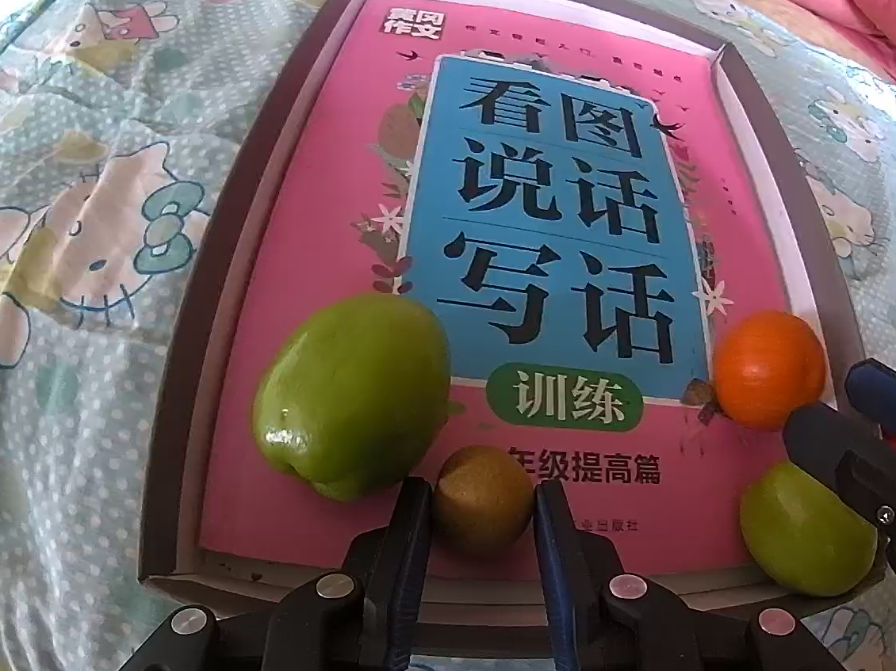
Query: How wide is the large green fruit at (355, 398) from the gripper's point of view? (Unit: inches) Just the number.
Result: 1.6
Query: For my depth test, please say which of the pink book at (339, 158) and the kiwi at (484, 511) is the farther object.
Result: pink book
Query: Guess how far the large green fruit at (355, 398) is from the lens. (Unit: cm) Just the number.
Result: 9.9
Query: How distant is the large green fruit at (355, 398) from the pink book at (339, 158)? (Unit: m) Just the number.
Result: 0.110
